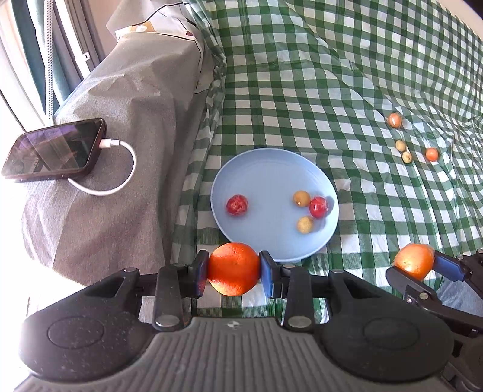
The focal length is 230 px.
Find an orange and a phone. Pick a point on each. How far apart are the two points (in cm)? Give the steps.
Orange: pixel (233, 268), depth ≈ 12.6 cm
Phone: pixel (54, 151), depth ≈ 18.5 cm
Offset across the image ≈ 22.0 cm
Depth offset = 18.5 − 12.6 = 5.9 cm
Total distance = √(offset across the image² + depth offset²) = √(22.0² + 5.9²) = 22.8 cm
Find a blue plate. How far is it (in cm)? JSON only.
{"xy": [266, 169], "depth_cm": 37.5}
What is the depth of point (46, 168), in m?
0.17
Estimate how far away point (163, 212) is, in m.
0.27
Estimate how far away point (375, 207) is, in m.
0.35
